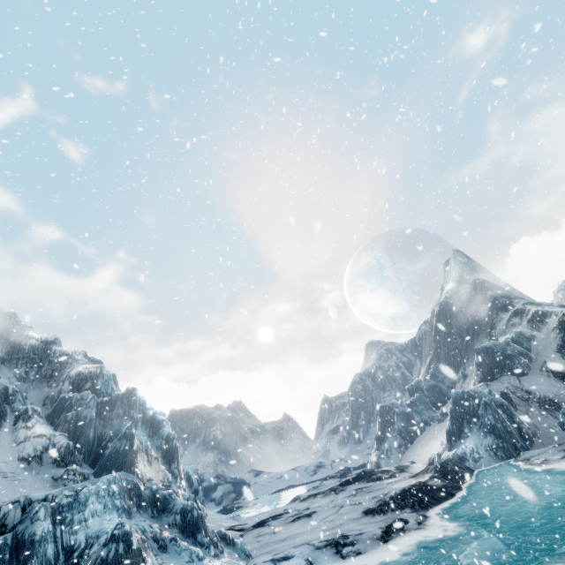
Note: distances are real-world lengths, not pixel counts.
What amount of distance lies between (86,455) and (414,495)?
26.4 m

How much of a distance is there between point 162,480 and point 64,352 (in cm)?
2165

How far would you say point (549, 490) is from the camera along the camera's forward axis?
14.1m

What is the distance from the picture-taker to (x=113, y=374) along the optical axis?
45344mm

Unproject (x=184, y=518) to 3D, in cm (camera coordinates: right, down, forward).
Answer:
(-482, 1155, 1382)

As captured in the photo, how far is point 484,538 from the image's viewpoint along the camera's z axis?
1074 cm

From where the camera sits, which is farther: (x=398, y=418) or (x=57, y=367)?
(x=398, y=418)

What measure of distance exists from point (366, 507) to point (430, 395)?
100 feet

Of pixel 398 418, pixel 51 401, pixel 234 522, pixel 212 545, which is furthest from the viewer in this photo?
pixel 398 418

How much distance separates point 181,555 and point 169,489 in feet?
18.1

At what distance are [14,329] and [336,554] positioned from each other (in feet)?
140

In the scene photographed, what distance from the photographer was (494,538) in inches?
419

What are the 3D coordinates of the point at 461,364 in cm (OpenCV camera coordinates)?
(2893, 1322, 4572)

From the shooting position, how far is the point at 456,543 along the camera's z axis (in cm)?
1094

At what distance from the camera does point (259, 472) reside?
61094mm

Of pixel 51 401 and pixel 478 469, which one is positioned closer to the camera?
pixel 478 469

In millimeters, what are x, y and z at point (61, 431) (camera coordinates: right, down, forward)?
(-19693, 13246, 25156)

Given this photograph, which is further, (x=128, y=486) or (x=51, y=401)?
(x=51, y=401)

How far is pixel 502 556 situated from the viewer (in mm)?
9203

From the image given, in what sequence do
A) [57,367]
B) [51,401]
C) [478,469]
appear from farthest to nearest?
[57,367]
[51,401]
[478,469]

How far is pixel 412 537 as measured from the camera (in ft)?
40.0

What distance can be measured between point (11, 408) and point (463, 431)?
41.8 metres

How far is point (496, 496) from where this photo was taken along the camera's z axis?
1550 cm
